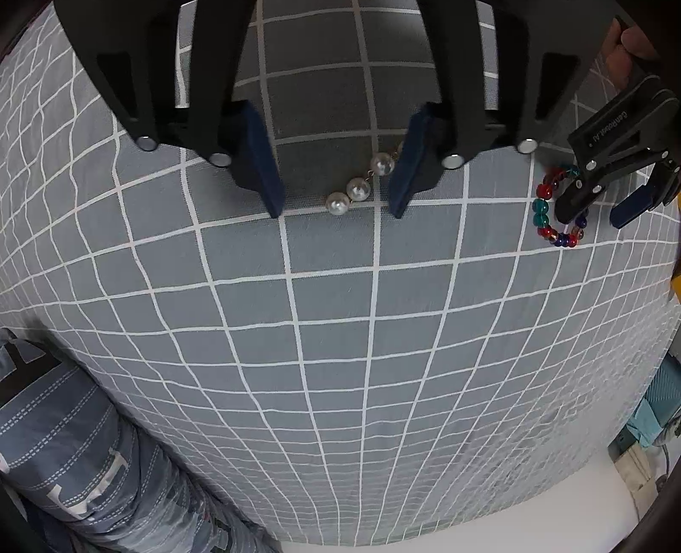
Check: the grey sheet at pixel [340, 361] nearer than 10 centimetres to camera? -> No
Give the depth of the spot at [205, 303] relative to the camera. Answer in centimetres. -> The depth is 15.6 centimetres.
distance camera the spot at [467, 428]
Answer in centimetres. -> I'd say 26.1 centimetres.
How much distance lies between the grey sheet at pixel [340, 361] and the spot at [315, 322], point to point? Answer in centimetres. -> Best guess: 4.2 centimetres.
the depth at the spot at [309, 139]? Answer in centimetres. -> The depth is 11.3 centimetres.
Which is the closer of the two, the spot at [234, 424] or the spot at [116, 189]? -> That's the spot at [116, 189].
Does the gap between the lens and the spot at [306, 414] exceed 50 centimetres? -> No
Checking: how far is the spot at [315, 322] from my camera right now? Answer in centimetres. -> The depth is 16.6 centimetres.
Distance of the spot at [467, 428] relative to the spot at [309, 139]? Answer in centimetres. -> About 35.0 centimetres.
